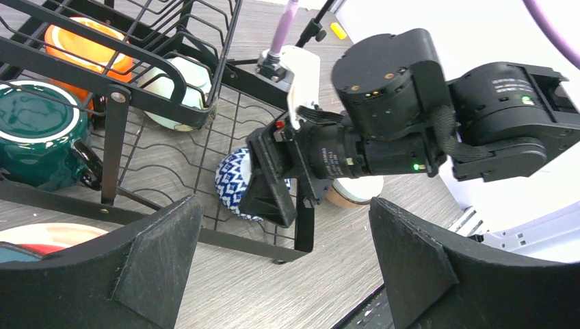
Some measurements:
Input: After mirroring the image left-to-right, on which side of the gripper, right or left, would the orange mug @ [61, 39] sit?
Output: right
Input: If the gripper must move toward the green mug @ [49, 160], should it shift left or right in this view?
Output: left
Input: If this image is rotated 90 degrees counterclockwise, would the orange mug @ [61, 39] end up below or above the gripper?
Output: below
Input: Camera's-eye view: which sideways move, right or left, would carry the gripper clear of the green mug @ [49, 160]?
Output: right
